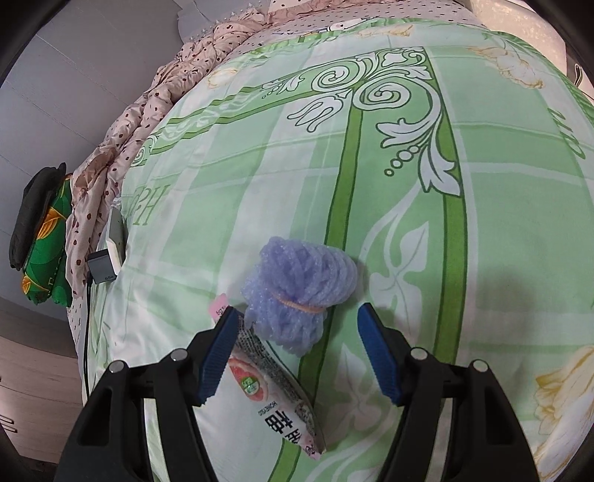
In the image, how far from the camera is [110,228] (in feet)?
1.093

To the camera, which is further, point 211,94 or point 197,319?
point 211,94

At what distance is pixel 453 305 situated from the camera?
0.109 metres

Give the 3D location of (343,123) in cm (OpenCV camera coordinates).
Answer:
(4.6, -12.7, 19.5)

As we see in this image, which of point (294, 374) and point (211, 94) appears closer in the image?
point (294, 374)

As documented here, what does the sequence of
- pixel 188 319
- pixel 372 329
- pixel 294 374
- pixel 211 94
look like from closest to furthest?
1. pixel 372 329
2. pixel 294 374
3. pixel 188 319
4. pixel 211 94

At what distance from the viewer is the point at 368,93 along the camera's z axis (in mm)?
193

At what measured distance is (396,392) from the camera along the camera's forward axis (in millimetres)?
63

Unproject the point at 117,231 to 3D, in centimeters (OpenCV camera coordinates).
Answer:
(-35.4, -4.3, 34.7)

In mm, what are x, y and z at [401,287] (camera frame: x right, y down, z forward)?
(64, 21, 129)

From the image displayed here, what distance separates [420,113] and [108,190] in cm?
90.3

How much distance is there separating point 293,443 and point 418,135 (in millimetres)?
259

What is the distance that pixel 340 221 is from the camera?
0.164 metres

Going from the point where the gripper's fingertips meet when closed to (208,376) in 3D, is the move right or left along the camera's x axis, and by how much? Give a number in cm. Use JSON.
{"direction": "left", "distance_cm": 3.5}

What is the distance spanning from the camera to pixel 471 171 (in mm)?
121

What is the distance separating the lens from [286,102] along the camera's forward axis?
10.06 inches

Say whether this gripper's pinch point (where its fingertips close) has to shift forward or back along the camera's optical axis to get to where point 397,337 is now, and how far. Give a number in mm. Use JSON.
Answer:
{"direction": "back", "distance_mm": 44}

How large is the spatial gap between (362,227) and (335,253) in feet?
0.117

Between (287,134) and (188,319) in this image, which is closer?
(188,319)

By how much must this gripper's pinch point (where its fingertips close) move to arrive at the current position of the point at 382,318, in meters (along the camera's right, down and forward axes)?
(0.051, 0.004, 0.000)

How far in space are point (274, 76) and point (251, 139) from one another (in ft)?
0.575

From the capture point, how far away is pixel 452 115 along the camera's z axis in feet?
0.451

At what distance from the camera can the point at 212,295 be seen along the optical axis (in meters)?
0.196

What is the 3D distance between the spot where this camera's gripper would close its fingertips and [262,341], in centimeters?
4.8

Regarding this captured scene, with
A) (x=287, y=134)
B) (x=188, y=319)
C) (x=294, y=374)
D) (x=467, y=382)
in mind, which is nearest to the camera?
(x=467, y=382)

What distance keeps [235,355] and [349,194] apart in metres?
0.142

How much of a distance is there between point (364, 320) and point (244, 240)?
0.130m
